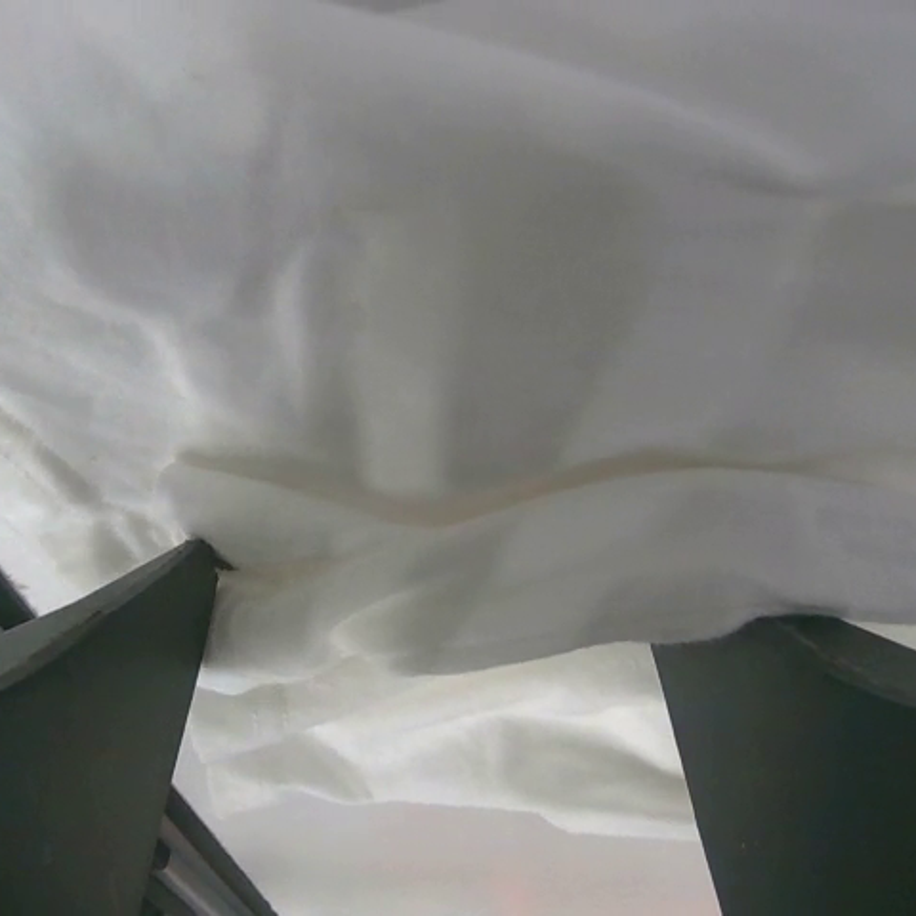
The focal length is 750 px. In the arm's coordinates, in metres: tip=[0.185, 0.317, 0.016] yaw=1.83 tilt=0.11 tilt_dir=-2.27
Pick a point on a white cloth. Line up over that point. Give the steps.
White cloth: pixel (537, 329)
Where the gripper would land: (424, 556)
Gap right in the picture ≈ 0.017 m
Gap up in the picture ≈ 0.056 m
Picture right, in the arm's axes = (cos(yaw), sin(yaw)) = (cos(1.83), sin(1.83)) = (-0.256, 0.967)
Picture up, in the arm's axes = (-sin(yaw), cos(yaw)) = (-0.967, -0.256)
Move = gap right × picture right + gap up × picture up = 0.017 × (-0.256, 0.967) + 0.056 × (-0.967, -0.256) = (-0.059, 0.002) m
Goal = tip + move = (0.185, 0.317) + (-0.059, 0.002) = (0.126, 0.319) m
Length of the move = √((-0.059)² + 0.002²) = 0.059 m
Lined up already (within 0.02 m)? 0.059 ≥ 0.02, so no
